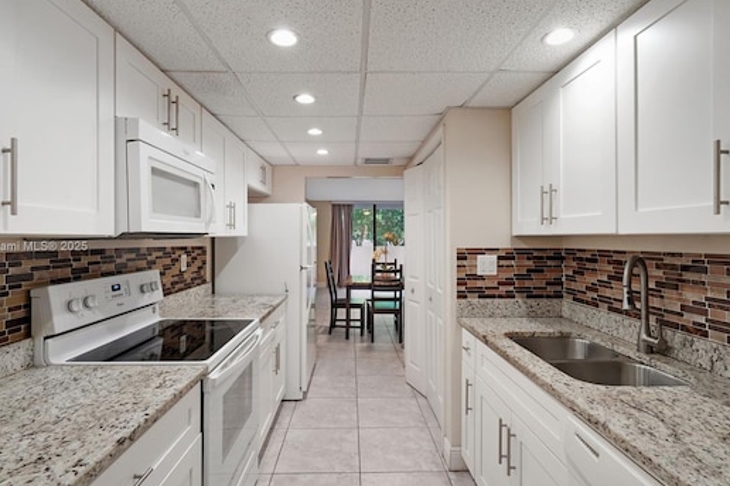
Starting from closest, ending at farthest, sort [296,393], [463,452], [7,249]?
1. [7,249]
2. [463,452]
3. [296,393]

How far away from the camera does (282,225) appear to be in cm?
324

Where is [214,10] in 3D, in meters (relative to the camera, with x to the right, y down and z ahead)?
(-0.52, -0.80, 1.33)

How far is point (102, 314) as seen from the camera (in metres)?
1.67

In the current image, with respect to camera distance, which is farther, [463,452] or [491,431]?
[463,452]

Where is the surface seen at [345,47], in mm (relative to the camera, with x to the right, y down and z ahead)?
(-80, -804, 1585)

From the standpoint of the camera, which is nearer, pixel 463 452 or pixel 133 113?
pixel 133 113

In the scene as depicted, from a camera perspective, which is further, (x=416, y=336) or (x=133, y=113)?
(x=416, y=336)

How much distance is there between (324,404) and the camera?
3146mm

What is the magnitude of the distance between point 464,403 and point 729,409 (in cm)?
130

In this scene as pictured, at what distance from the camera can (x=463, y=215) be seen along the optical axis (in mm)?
2312

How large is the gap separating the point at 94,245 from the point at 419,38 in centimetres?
170

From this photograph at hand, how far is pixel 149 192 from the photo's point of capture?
1.46 m

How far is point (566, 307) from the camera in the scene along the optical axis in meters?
2.29

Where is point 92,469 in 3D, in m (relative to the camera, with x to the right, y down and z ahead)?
(-0.56, 0.47, 0.77)

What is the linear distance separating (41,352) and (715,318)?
2.41 metres

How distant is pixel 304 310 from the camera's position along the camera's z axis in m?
3.33

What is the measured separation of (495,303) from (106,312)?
205 centimetres

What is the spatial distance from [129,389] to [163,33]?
1293mm

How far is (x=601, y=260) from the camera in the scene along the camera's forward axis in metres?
1.99

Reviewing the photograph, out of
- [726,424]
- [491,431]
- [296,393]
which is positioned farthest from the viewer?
[296,393]

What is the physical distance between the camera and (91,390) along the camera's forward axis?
1.16 metres

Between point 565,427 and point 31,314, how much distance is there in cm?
186
